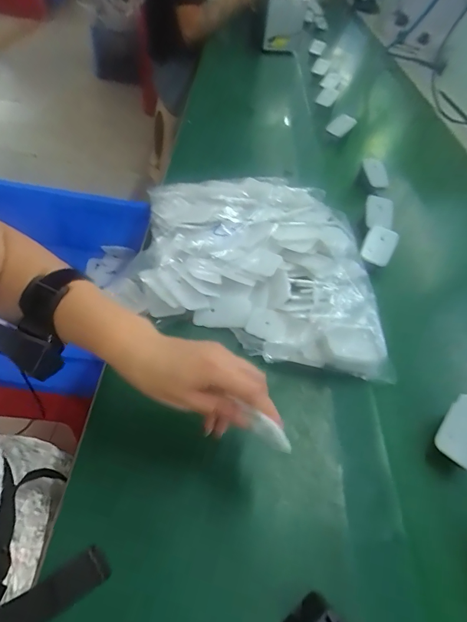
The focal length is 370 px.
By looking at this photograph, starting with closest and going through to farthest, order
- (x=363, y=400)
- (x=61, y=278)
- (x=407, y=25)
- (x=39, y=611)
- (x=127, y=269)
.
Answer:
(x=39, y=611) < (x=61, y=278) < (x=363, y=400) < (x=127, y=269) < (x=407, y=25)

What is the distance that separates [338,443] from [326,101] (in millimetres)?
809

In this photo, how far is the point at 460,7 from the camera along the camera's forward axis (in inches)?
37.87

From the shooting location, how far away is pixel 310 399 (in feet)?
1.315

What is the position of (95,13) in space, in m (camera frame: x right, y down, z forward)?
(-0.759, -1.633, 2.052)

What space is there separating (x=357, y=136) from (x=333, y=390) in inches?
25.68

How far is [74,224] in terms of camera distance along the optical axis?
810mm

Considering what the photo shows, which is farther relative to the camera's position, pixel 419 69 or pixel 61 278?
pixel 419 69

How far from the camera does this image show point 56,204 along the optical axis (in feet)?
2.608

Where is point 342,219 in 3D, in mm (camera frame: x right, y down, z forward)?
(154, -130, 529)

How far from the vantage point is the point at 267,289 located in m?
0.471

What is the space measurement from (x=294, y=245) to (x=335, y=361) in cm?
16.9

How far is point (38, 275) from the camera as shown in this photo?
336 millimetres

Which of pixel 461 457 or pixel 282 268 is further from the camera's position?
pixel 282 268

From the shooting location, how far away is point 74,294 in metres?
0.326

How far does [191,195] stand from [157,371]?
319 mm

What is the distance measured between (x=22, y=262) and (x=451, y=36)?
56.70 inches

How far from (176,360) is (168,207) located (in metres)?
0.294

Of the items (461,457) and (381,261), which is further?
(381,261)

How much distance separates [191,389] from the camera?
0.989 ft

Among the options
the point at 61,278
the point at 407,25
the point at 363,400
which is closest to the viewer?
the point at 61,278

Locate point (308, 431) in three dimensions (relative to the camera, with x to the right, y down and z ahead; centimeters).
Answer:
(7.7, 12.4, 38.4)

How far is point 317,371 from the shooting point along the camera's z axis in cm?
41.5
